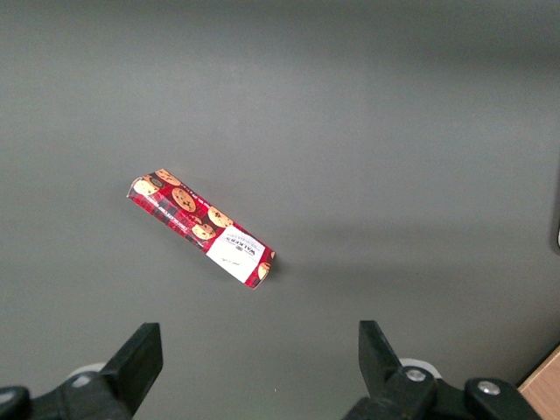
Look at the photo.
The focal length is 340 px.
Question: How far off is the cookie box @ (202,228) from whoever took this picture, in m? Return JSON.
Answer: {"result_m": 0.490}

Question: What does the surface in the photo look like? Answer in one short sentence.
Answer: It is a plain, smooth grey surface.

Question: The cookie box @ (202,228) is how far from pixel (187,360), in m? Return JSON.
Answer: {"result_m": 0.272}

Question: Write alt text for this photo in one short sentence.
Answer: A red plaid package with pictures of cookies lies in front of a black robot gripper.

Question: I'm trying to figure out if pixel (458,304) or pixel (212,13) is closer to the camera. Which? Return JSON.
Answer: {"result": "pixel (212,13)"}

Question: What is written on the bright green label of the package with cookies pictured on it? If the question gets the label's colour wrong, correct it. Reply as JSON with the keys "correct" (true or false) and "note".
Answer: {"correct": false, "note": "The label on the package is white, not bright green, and its small dark print is hard to read."}

